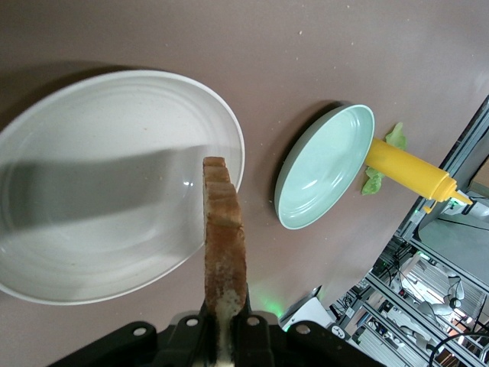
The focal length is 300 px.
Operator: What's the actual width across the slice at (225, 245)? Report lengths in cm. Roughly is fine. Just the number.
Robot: 2
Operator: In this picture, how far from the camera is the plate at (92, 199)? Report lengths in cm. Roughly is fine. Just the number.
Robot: 22
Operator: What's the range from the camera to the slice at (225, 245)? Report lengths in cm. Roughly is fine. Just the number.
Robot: 13
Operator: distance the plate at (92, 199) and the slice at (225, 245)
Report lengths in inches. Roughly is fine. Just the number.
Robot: 6
